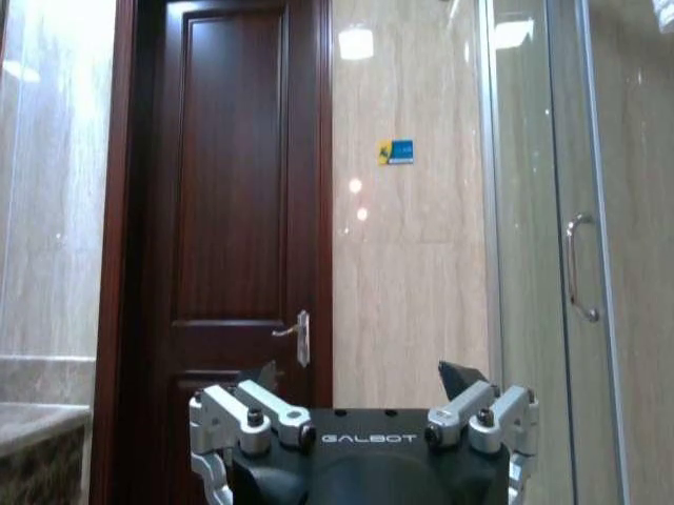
What is the distance between the surface at column 195, row 271 and the surface at column 174, row 323, measured point to point?
(A) 0.28 m (B) 0.09 m (C) 0.05 m (D) 0.16 m

D

What is the distance between the surface at column 202, row 355 and the surface at column 582, row 396, measured point to point?
(A) 1.73 m (B) 1.14 m

B

What is the distance between the surface at column 228, row 307 and the surface at column 62, row 445, measured point to point?
(A) 1.91 m (B) 0.57 m (C) 1.28 m (D) 0.86 m

B

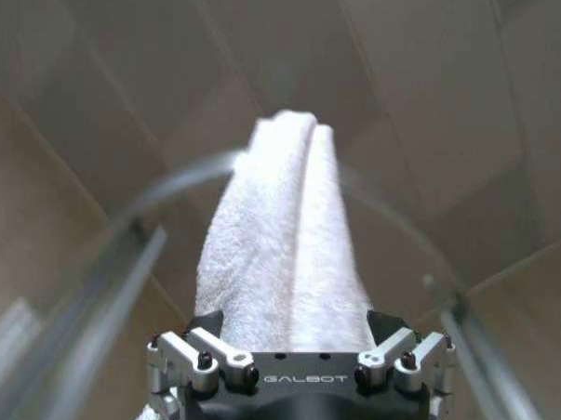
What is the distance between the surface at column 455, row 180 and the surface at column 440, row 272, measured point to point?
(A) 0.42 m (B) 0.82 m (C) 0.58 m

A

What is the distance between the surface at column 195, row 136 and the surface at column 556, row 33, measured point to point?
(A) 0.97 m (B) 1.81 m

A

What is the distance between the surface at column 491, row 266 and the surface at column 493, row 48, measured point to point?
(A) 0.12 m (B) 0.25 m (C) 0.53 m (D) 0.05 m

C

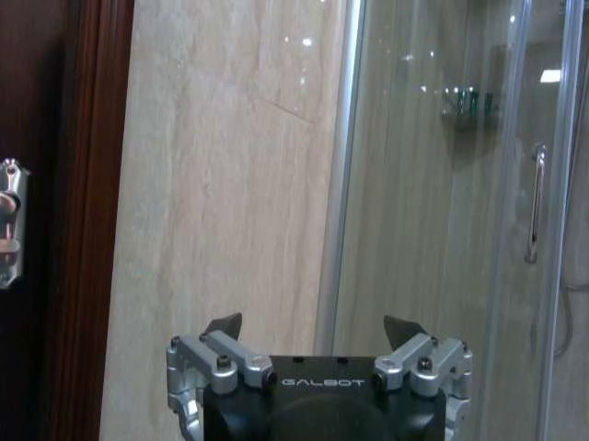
What is the distance between the surface at column 365, row 279 and the surface at column 274, row 279, measured point to point?
(A) 0.22 m (B) 0.11 m

A

What is the distance between the surface at column 101, row 28 and the surface at column 36, row 109, measured point to point?
(A) 0.31 m (B) 0.14 m

B

What is the distance between the surface at column 59, row 132 and the surface at column 320, row 98, measured point to point?
(A) 0.53 m (B) 0.26 m

A

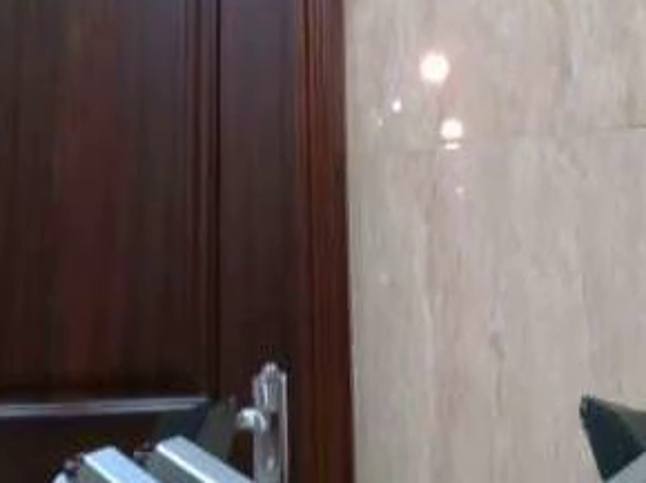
What is the distance between the surface at column 544, row 136 and the surface at column 437, row 408, measured point to point?
(A) 0.24 m (B) 0.37 m (C) 0.15 m

A

What is the distance between the surface at column 266, row 18 and the surface at column 174, row 330, measured point to point?
(A) 0.31 m (B) 0.21 m

A

What is the distance between the surface at column 221, row 79 and the surface at column 157, row 377, measured point to point?
(A) 0.14 m (B) 1.27 m (C) 0.61 m (D) 0.29 m

D

